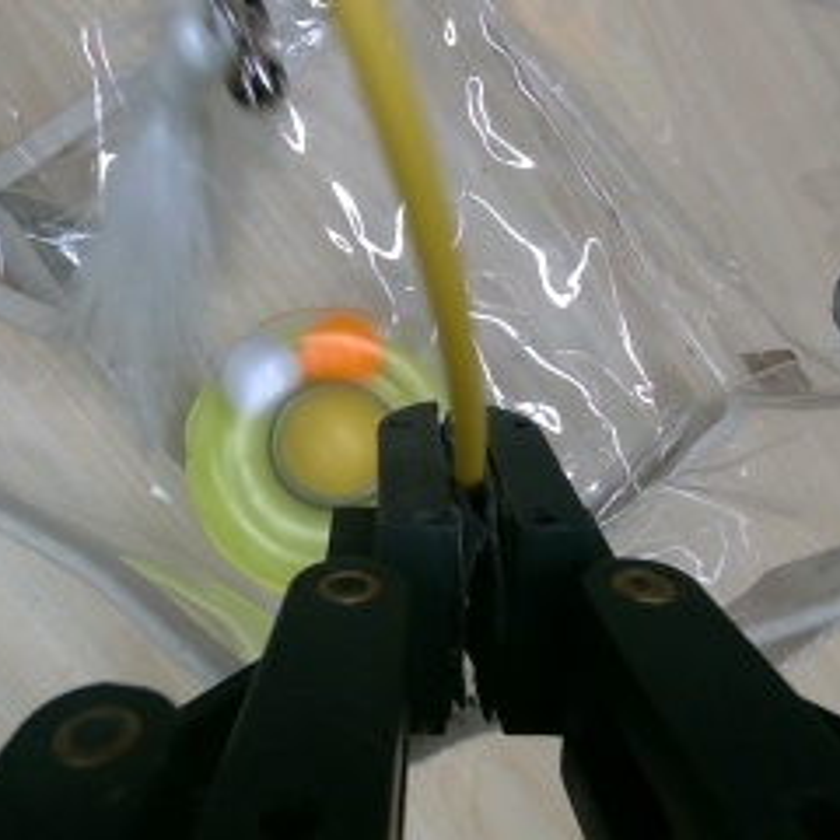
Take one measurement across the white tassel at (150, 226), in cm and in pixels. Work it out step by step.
Physical size ≈ 3.7 cm
Opposite edges: (104, 222), (212, 233)
Size in the image = sqrt((212 - 104)^2 + (233 - 222)^2) = 109 px
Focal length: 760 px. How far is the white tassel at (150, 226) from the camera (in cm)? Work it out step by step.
Distance = focal length * physical size / size in the image = 760 * 3.7 / 109 = 25.8 cm
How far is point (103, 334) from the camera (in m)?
0.267
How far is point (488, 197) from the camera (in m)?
0.296
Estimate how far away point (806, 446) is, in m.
0.323
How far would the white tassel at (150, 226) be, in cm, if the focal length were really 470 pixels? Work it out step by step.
Distance = focal length * physical size / size in the image = 470 * 3.7 / 109 = 16.0 cm
